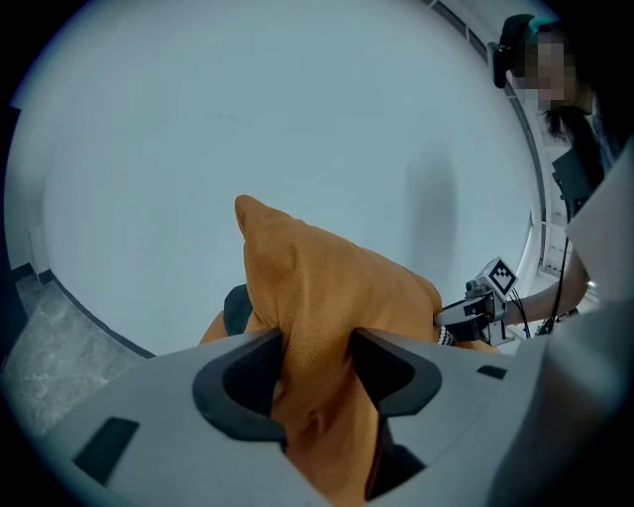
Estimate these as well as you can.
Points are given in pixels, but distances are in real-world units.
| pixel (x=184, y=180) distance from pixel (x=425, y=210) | 78.4 cm. |
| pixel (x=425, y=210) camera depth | 46.4 cm. |
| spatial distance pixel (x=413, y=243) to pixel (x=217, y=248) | 63.2 cm. |
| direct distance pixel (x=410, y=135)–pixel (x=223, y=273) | 74.4 cm. |
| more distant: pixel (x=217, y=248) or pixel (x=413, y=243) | Pixel (x=413, y=243). |
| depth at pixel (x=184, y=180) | 31.8 cm. |
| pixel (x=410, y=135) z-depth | 37.8 cm. |
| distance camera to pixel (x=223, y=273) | 38.8 cm. |
